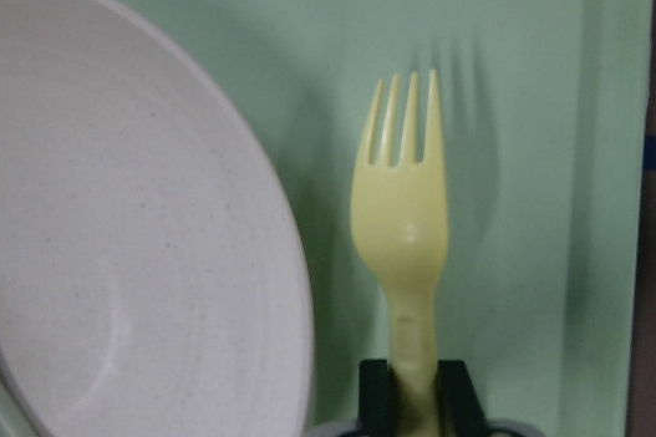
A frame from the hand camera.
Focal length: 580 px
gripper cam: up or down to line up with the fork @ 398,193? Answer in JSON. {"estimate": "up"}
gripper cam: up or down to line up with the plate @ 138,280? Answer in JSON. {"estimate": "up"}
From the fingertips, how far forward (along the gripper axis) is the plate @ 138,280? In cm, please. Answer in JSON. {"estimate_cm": 2.2}
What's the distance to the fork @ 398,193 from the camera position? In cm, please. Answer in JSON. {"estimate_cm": 15.3}
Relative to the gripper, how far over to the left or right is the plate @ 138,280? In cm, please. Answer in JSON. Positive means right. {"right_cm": -8.4}
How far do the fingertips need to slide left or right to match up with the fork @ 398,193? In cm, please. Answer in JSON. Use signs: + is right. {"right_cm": -0.4}
